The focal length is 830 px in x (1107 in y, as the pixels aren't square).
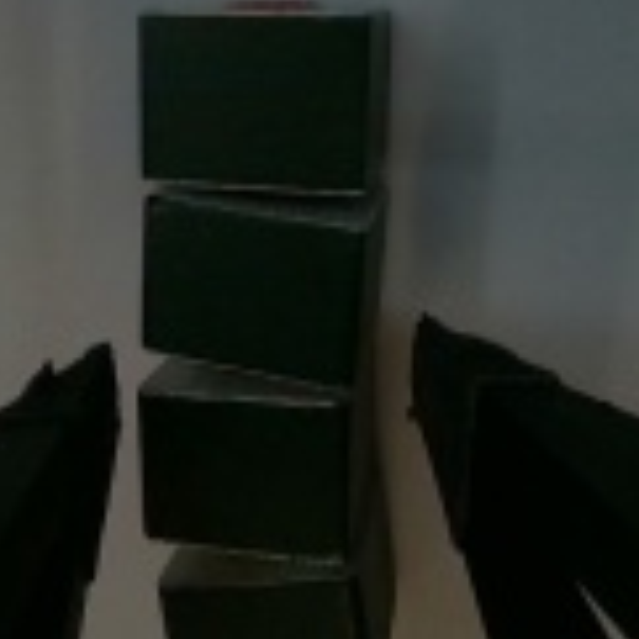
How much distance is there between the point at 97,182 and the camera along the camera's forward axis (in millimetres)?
187

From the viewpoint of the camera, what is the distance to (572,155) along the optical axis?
17.0cm

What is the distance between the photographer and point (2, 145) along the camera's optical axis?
19.0 centimetres

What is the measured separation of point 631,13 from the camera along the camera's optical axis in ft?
0.541

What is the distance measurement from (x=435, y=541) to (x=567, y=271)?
51 mm

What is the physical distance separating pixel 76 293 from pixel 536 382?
4.54 inches

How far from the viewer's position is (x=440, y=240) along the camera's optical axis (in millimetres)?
176

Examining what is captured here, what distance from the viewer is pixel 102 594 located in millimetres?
207

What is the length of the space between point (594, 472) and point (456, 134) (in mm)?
87

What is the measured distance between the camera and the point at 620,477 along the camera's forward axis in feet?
0.309

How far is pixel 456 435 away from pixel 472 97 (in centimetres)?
6.3

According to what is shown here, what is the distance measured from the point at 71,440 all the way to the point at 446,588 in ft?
0.338

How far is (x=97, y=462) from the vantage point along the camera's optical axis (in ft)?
0.420

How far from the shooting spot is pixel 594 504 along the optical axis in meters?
0.092

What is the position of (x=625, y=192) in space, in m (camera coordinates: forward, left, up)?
(0.169, -0.060, 0.019)

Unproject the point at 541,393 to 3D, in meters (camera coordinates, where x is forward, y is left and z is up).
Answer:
(0.116, -0.030, -0.007)

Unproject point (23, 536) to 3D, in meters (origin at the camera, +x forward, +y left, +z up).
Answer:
(0.090, 0.033, -0.018)
